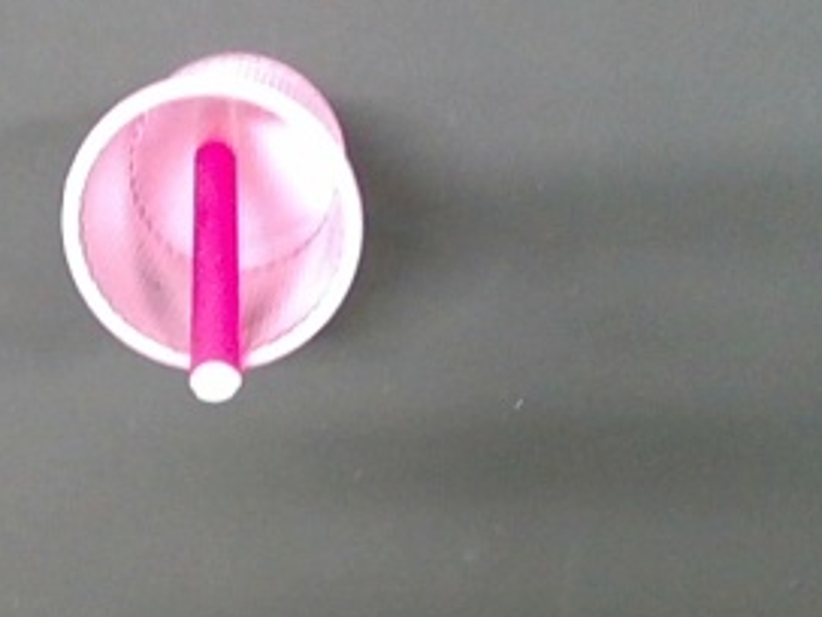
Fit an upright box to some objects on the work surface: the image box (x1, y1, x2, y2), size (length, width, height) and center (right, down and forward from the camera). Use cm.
pink cup: [63, 54, 363, 402]; [8.9, 8.8, 11.2]; [-6.2, -3.5, 38.9] cm

